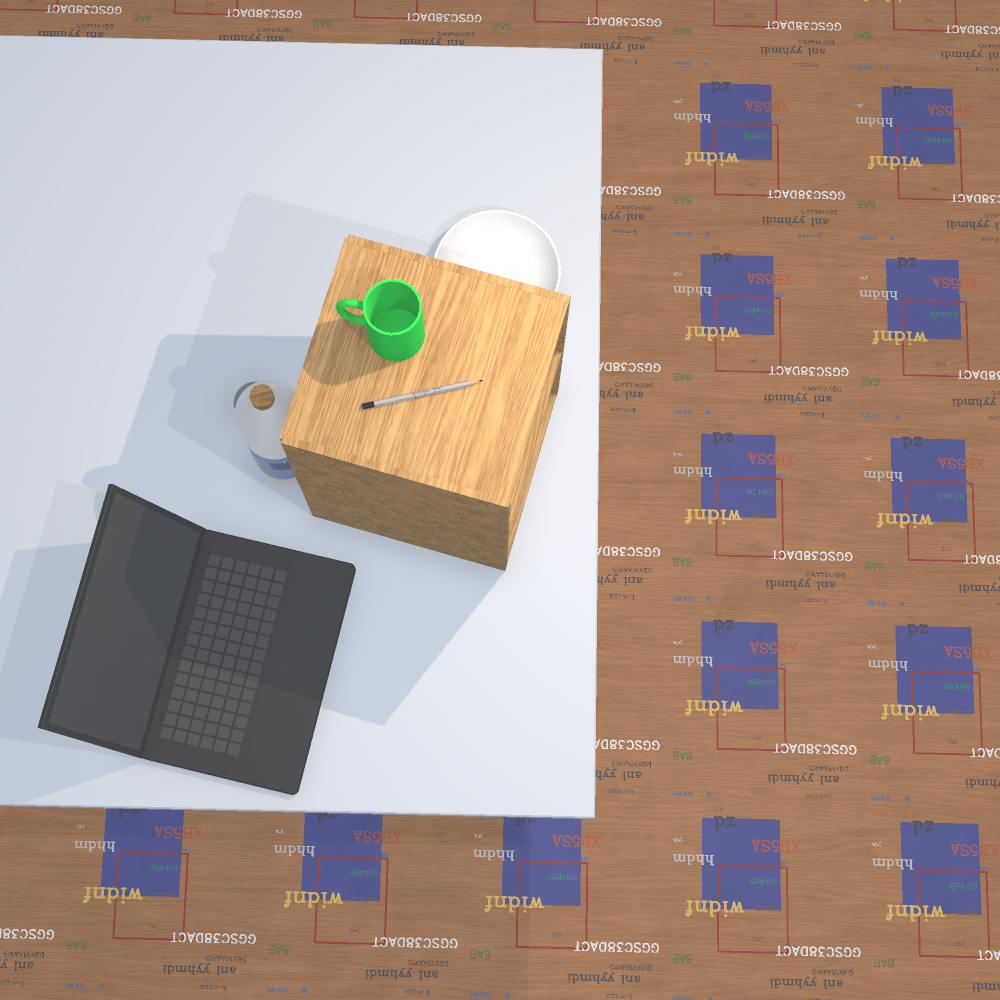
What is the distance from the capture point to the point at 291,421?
221.0 centimetres

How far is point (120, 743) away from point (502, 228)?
905 mm

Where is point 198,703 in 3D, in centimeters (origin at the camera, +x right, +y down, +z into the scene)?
(-41.4, 27.9, 253.2)

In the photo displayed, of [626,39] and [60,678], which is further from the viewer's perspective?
[626,39]

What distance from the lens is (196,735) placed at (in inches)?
99.29

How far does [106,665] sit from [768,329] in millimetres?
1461

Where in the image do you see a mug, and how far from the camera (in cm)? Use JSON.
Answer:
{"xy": [389, 319], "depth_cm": 223.5}

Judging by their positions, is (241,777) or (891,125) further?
(891,125)

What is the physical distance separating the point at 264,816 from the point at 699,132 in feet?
4.847

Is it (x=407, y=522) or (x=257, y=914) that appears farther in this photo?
(x=257, y=914)

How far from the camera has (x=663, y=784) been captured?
3.173m

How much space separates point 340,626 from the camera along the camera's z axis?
255.9 cm

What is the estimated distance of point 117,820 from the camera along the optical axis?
10.346 feet

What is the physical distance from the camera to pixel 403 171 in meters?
2.719

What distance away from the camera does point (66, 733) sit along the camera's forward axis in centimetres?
238.8

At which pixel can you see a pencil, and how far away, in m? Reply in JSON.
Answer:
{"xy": [419, 394], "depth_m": 2.211}

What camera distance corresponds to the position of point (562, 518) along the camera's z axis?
8.548ft

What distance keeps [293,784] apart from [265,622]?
0.743 feet

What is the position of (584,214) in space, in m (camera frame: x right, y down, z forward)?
(0.124, -0.419, 2.706)
